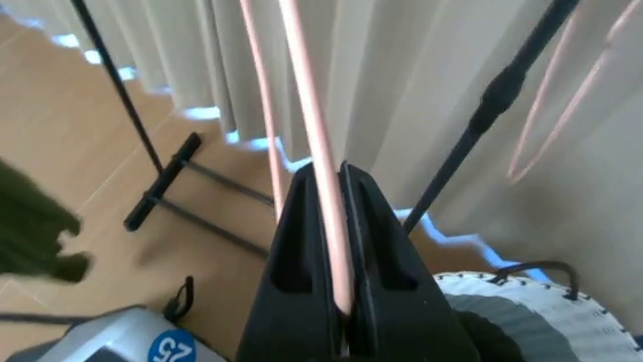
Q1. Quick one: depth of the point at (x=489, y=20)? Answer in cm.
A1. 63.5

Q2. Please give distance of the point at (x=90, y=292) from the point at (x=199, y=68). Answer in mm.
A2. 722

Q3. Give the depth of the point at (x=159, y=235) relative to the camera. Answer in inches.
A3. 44.1

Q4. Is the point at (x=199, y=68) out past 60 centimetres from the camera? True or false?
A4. true

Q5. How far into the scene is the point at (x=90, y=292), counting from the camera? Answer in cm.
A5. 104.5

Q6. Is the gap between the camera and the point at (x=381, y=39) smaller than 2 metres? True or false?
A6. true

